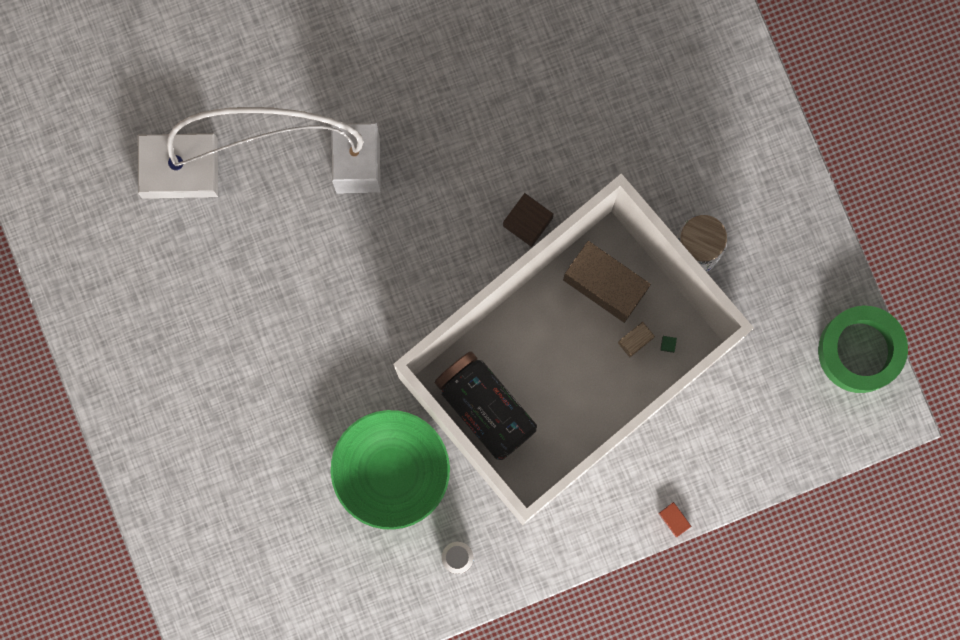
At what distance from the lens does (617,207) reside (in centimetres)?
327.2

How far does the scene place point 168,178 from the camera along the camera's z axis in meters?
3.303

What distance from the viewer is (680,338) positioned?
3.323 m

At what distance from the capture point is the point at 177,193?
3.308 metres

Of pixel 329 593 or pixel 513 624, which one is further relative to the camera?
pixel 513 624

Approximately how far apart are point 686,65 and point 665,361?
1.347ft

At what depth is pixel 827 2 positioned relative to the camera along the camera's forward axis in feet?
13.205

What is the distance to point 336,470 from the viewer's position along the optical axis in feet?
10.712

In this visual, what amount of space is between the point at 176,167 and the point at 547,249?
531 millimetres

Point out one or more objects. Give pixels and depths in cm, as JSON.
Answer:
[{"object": "block", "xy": [528, 219], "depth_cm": 329.4}]

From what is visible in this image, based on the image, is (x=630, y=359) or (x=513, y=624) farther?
(x=513, y=624)

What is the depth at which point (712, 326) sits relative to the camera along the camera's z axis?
330.6cm

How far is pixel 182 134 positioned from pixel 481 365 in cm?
51.3

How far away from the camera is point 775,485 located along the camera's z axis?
3.305m

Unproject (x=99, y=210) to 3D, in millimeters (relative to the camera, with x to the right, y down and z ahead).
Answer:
(-520, -150, 3345)

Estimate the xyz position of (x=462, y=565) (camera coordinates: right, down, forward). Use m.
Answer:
(-0.023, 0.321, 3.193)

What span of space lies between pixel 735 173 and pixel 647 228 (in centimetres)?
22.7
